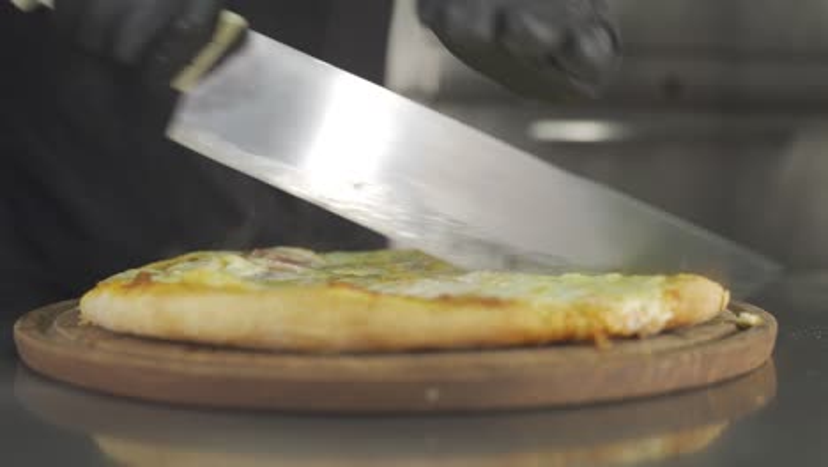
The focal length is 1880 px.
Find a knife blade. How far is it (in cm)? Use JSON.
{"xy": [434, 176], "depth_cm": 87.5}
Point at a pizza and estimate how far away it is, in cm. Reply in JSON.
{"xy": [383, 301], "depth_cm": 72.3}
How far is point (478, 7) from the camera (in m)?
0.873
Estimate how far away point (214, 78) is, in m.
0.886
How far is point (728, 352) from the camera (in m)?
0.761
